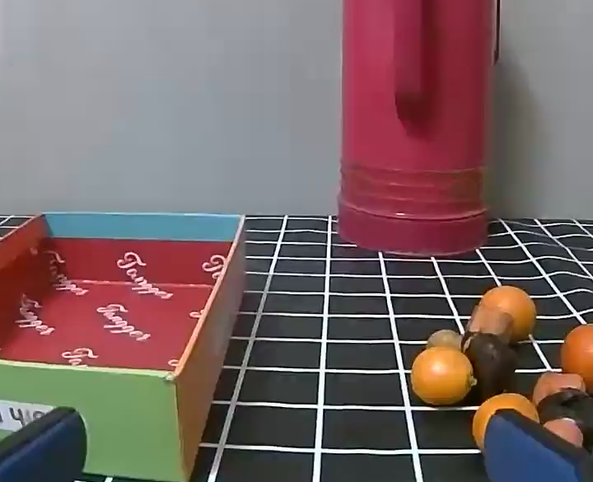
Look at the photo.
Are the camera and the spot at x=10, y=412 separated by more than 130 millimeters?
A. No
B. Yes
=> B.
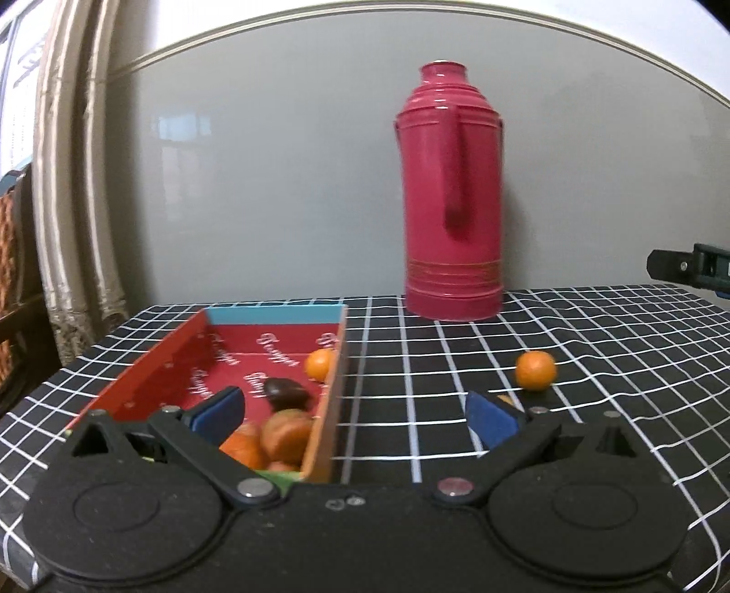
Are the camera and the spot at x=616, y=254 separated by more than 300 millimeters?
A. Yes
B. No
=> A.
